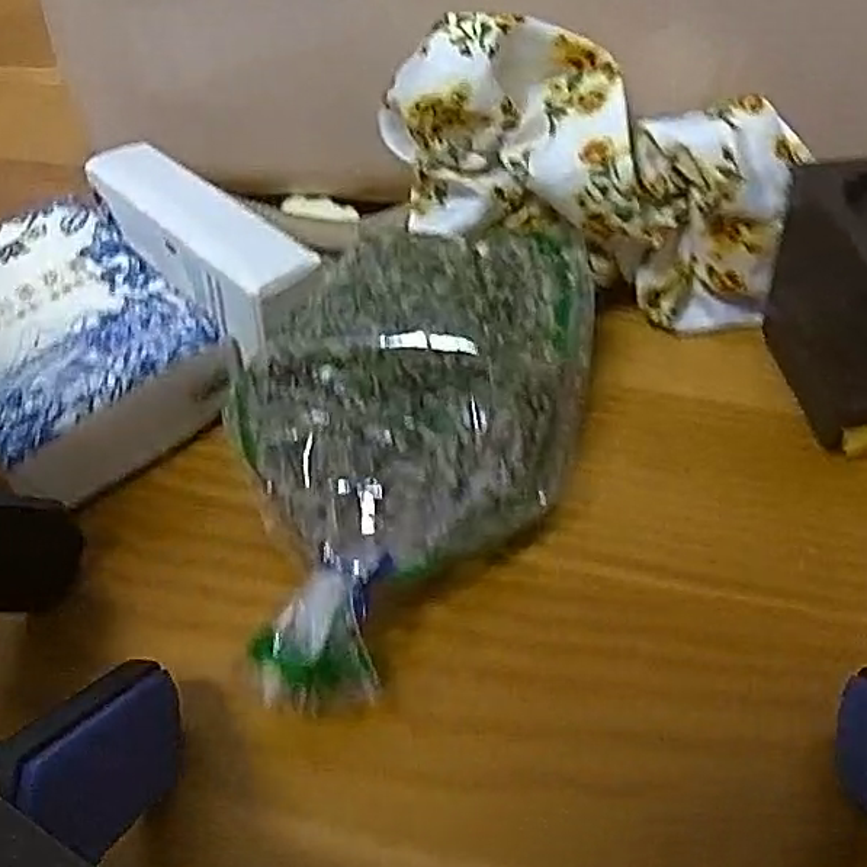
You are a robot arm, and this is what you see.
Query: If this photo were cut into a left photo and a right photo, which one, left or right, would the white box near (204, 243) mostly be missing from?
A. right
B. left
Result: A
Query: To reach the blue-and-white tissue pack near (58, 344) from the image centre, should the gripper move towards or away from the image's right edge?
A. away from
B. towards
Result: A
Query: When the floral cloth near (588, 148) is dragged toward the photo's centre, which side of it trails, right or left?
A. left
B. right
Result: B
